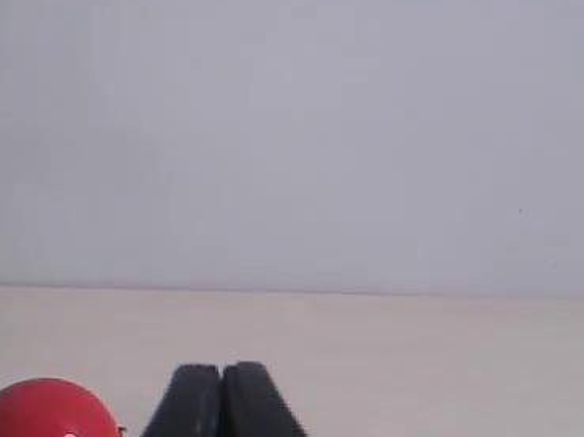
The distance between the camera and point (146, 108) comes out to 675 mm.
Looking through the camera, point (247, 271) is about 726 mm away.
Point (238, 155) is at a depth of 684 mm.
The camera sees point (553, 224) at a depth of 684 mm.
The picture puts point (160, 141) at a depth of 685 mm.
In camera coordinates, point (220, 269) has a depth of 728 mm.
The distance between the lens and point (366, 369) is 594 mm.
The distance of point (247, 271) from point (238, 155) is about 113 mm.
